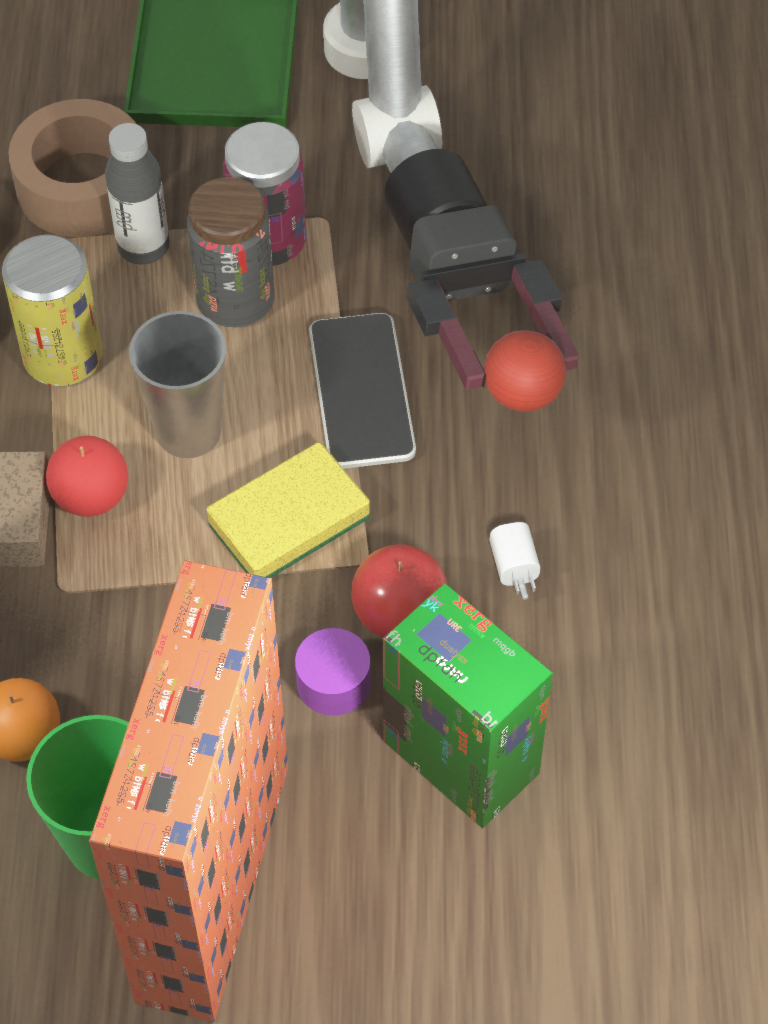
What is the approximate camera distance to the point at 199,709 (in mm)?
1349

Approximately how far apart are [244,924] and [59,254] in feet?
1.778

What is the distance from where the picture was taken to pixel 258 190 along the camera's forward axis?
176.5 cm

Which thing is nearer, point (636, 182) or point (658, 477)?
point (658, 477)

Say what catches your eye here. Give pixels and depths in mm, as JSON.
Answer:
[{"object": "can", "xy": [53, 309], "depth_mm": 1723}]

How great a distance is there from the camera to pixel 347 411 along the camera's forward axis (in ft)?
5.873

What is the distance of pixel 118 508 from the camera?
1.751 metres

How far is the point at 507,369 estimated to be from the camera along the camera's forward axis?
1.674m

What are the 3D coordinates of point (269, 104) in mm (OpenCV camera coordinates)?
(-102, -364, 1978)

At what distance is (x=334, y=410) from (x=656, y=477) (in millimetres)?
264

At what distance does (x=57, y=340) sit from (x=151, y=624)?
9.58 inches

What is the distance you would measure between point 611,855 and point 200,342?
50.8 centimetres

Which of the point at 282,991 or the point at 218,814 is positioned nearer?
the point at 218,814

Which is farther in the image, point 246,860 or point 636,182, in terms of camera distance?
point 636,182

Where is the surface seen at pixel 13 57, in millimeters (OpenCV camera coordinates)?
(-337, -413, 2013)

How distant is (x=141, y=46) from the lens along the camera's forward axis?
2.016 m

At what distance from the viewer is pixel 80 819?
1608 millimetres

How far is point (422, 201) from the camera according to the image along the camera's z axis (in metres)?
1.782
